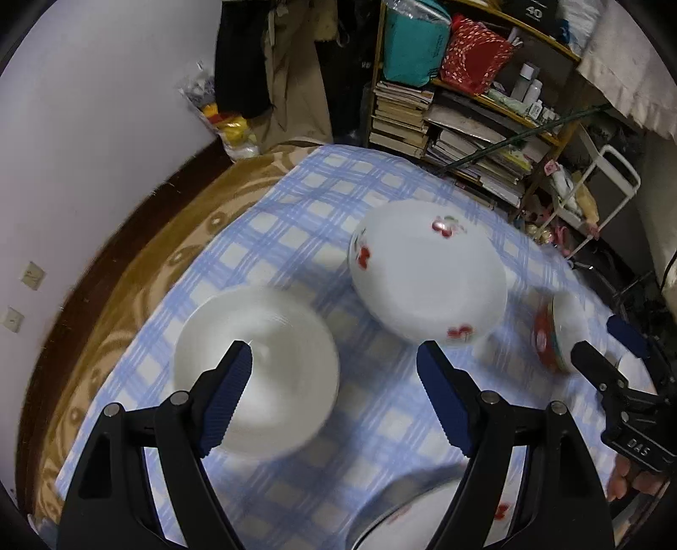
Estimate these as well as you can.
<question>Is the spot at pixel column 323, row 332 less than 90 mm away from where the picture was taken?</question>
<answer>nope</answer>
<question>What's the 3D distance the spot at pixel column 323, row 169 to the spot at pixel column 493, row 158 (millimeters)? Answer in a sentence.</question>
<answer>The real-world distance between the spot at pixel column 323, row 169 and the spot at pixel column 493, row 158 is approximately 725 mm.</answer>
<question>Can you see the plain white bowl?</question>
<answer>yep</answer>
